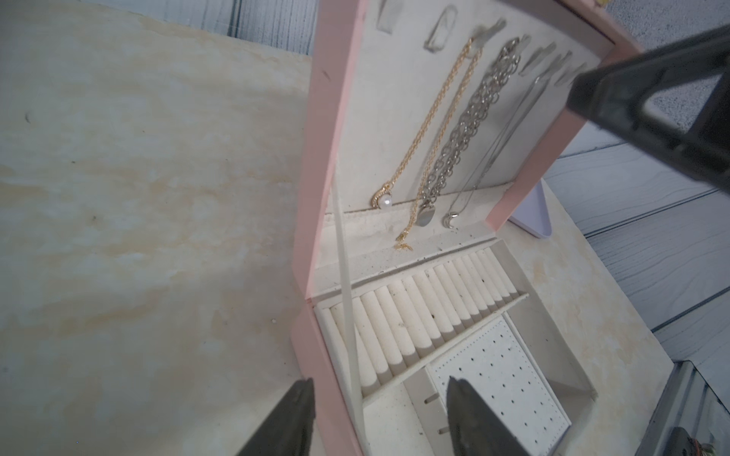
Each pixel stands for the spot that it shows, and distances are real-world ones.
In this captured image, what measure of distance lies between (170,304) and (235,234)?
0.072m

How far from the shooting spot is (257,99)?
0.327m

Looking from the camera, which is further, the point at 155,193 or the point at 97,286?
the point at 155,193

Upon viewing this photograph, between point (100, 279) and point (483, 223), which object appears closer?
point (100, 279)

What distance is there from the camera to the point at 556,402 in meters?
0.216

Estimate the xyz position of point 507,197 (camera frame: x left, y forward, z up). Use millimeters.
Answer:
(-139, 264, 42)

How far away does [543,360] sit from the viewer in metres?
0.263

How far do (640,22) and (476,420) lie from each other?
798 mm

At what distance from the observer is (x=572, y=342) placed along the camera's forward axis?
0.385 meters

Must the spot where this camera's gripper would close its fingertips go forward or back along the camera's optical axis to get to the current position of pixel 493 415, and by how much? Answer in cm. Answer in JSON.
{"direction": "back", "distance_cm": 2.1}

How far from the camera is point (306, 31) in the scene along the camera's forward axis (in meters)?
0.396

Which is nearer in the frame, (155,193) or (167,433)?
(167,433)

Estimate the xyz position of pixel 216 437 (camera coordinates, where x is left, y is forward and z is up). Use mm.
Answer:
(105, 171, -124)

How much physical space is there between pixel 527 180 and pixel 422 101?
0.174m

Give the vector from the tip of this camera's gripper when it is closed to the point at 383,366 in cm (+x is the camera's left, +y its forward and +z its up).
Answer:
(-0.7, 7.5, -2.8)

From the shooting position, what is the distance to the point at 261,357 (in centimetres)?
20.3

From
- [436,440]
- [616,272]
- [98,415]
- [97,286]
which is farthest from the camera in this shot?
[616,272]

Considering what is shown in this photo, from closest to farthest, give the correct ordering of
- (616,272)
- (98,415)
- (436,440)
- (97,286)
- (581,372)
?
(98,415) → (97,286) → (436,440) → (581,372) → (616,272)

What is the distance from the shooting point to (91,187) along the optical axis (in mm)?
204

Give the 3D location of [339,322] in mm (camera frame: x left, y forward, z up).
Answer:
(22, 166, -50)

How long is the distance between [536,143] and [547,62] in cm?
8.2

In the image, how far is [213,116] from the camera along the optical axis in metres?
0.286

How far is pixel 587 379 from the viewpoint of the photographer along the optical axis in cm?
23.6

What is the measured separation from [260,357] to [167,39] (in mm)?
367

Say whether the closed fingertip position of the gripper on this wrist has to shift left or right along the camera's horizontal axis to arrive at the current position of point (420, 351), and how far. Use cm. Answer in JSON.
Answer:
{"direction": "right", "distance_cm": 3.5}

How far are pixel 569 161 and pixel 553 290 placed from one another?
37.0 cm

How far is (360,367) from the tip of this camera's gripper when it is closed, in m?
0.072
